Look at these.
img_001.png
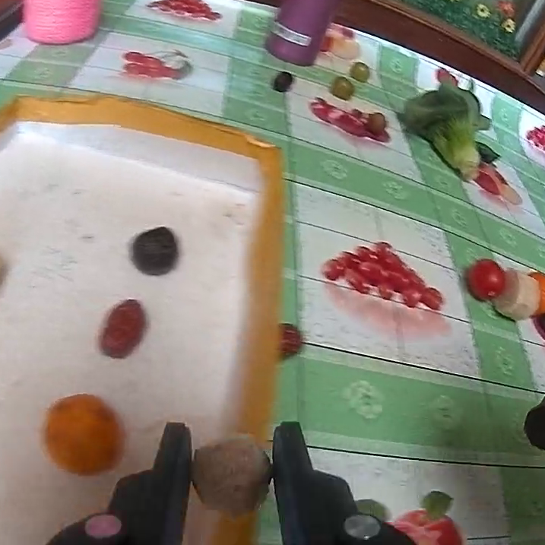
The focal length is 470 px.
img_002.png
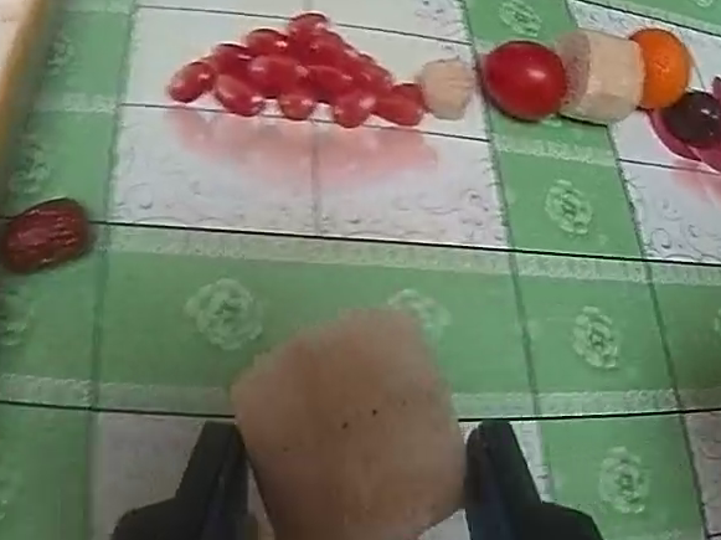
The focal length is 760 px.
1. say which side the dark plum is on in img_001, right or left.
left
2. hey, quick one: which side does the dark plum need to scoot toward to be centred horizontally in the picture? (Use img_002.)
left
